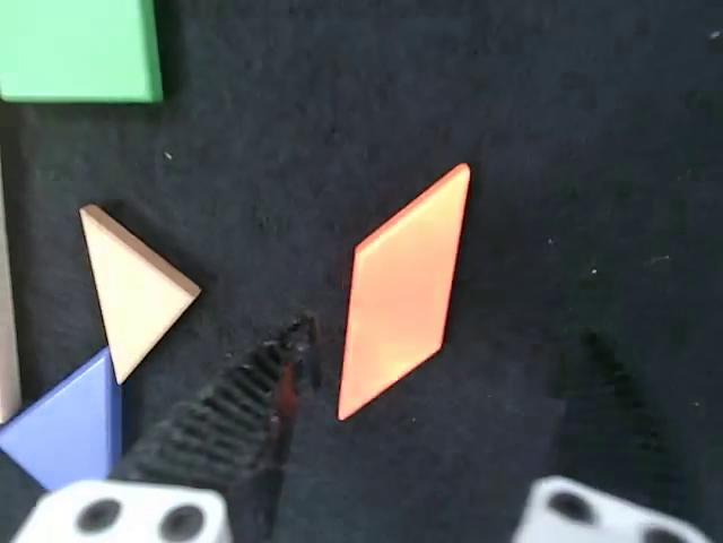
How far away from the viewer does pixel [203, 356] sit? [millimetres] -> The depth is 151 millimetres.
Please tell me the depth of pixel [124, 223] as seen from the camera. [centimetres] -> About 14.0 centimetres.
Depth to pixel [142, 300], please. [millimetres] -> Looks like 135 millimetres.
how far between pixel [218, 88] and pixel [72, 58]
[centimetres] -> Estimated: 3.3 centimetres.
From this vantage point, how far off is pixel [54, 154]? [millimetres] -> 135 millimetres or so.
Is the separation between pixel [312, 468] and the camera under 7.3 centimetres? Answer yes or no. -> no
